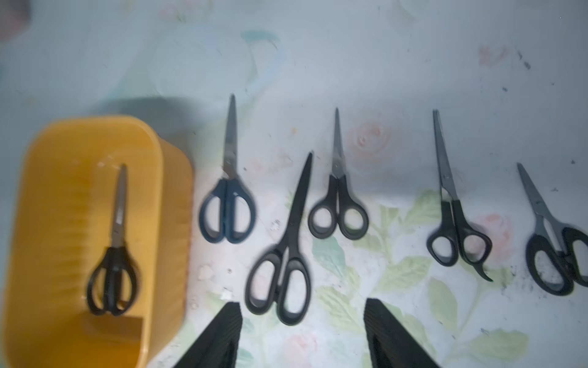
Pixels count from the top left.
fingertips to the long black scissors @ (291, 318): Left: 6 millimetres, down: 131 millimetres, forward: 81 millimetres.
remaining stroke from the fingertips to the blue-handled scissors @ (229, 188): 156 millimetres.
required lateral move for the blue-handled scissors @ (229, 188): Left.
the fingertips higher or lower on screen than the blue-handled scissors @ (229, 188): Lower.
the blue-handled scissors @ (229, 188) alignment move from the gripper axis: Left: 80 millimetres, down: 21 millimetres.
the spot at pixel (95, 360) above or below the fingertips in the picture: Below.
